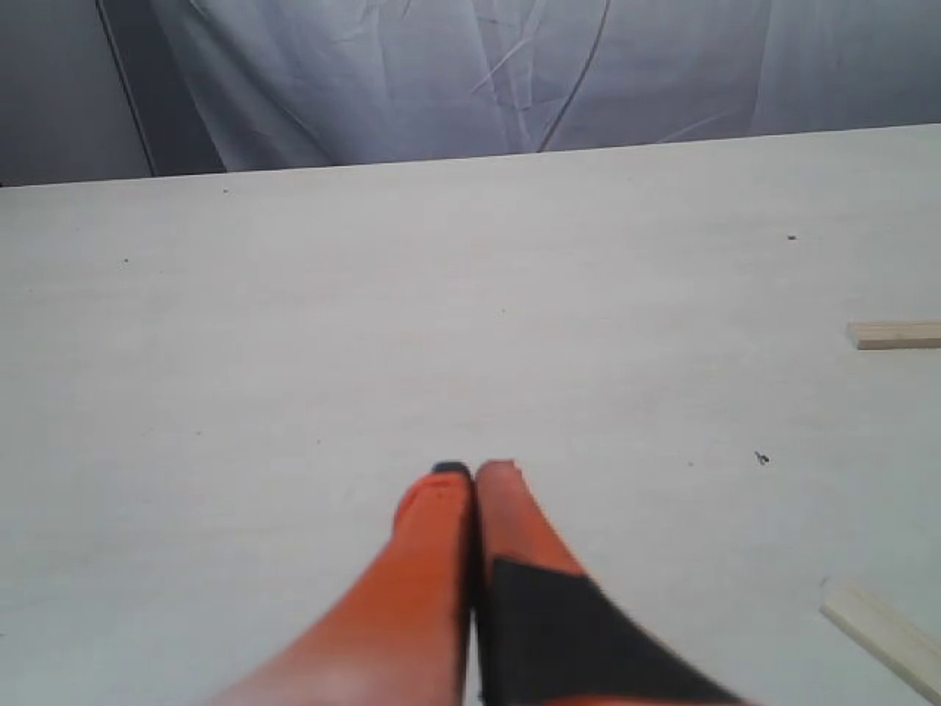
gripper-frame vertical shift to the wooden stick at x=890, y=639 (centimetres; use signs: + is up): -13.5
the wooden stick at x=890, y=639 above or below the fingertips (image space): below
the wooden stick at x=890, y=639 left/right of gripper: right
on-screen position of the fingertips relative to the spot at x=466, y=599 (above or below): above
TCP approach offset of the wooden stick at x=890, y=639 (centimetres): 11.2
